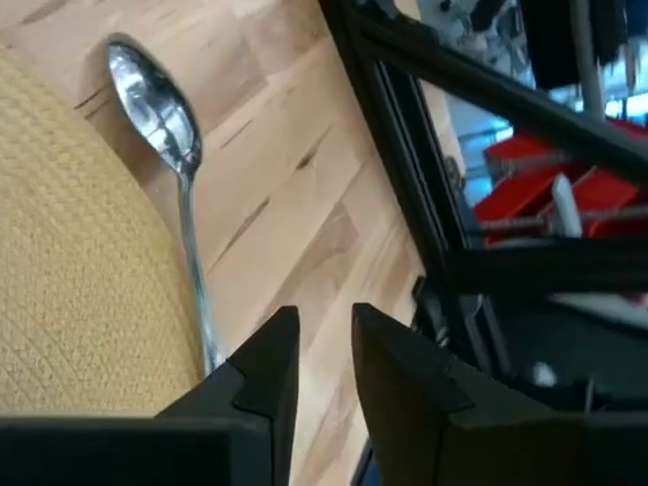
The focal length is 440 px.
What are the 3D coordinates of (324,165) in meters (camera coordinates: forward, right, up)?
(0.283, 0.000, 0.050)

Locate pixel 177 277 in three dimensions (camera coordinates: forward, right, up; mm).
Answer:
(182, -63, -15)

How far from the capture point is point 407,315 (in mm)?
370

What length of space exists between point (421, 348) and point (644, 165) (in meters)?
0.276

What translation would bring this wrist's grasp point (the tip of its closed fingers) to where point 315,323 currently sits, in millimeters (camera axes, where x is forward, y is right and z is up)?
(154, -6, -28)

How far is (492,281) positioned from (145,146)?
1.029 feet

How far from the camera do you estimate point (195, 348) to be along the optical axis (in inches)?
7.40

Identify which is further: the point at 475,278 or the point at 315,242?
the point at 475,278

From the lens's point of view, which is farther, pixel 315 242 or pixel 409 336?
pixel 315 242

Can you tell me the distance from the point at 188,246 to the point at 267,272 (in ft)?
0.179

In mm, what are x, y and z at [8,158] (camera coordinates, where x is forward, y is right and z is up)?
(130, -101, 27)

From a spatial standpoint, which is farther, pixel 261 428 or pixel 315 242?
pixel 315 242

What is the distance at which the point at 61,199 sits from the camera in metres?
0.144

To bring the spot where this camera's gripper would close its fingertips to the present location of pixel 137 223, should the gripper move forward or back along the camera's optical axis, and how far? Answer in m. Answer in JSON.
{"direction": "forward", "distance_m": 0.058}

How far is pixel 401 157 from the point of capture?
34.0 cm

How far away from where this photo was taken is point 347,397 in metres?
0.289

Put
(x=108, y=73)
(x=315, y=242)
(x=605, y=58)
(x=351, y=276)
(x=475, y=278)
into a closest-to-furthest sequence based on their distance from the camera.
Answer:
(x=108, y=73)
(x=315, y=242)
(x=351, y=276)
(x=475, y=278)
(x=605, y=58)

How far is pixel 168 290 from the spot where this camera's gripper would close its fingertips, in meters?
0.094

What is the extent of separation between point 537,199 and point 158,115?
1660 millimetres

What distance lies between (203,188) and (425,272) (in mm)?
258

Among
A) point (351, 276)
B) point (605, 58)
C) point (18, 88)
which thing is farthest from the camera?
point (605, 58)

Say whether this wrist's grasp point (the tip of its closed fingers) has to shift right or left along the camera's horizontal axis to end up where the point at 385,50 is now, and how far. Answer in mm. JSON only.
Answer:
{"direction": "right", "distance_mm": 40}

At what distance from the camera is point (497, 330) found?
0.475 metres

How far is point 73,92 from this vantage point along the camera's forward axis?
5.91 inches

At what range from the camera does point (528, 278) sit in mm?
374

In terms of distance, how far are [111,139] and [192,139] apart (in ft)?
0.119

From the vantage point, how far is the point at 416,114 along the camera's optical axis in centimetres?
34.8
